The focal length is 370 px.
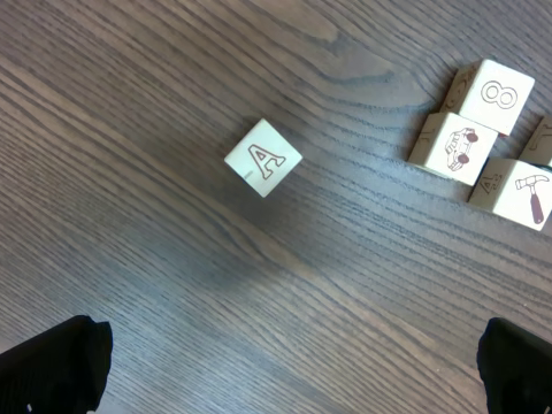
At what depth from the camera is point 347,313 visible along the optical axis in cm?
24.1

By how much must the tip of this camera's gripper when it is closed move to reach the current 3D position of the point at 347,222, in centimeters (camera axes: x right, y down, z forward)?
(4.4, -2.5, 13.5)

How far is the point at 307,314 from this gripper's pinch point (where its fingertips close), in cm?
15.2

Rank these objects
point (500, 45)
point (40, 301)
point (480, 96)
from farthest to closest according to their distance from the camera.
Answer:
point (40, 301), point (500, 45), point (480, 96)

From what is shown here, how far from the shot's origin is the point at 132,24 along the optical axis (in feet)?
0.691

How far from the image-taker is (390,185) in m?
0.226

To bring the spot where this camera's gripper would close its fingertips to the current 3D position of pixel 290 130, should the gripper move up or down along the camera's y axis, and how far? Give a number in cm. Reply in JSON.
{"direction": "up", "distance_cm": 7.9}

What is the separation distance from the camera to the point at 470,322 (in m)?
0.242

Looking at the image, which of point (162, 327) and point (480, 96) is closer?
point (480, 96)

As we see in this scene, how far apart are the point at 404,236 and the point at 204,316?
0.451 feet

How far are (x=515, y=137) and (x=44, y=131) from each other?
0.281 metres

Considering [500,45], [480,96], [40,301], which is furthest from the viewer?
[40,301]

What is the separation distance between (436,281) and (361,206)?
0.070 meters

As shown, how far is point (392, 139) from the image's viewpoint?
221mm

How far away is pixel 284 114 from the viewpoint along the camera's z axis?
0.219 m

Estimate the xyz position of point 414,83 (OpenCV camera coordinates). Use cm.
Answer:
(8.0, -7.2, 21.5)

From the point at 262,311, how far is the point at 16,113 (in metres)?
0.190

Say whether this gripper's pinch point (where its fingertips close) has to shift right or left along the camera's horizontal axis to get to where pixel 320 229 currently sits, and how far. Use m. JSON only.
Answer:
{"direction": "right", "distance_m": 0.027}

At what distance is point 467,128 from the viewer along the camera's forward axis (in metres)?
0.190

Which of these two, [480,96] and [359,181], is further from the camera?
[359,181]

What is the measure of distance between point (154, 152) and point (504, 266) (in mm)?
229

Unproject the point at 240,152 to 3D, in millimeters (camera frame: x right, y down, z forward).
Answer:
(-18, -28, 193)

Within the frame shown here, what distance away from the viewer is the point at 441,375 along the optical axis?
0.817ft

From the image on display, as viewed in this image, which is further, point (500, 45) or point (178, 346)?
point (178, 346)

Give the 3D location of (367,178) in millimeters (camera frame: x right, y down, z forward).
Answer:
(55, -17, 225)

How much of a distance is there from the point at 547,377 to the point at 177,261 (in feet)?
0.661

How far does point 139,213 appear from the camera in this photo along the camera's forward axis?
0.755ft
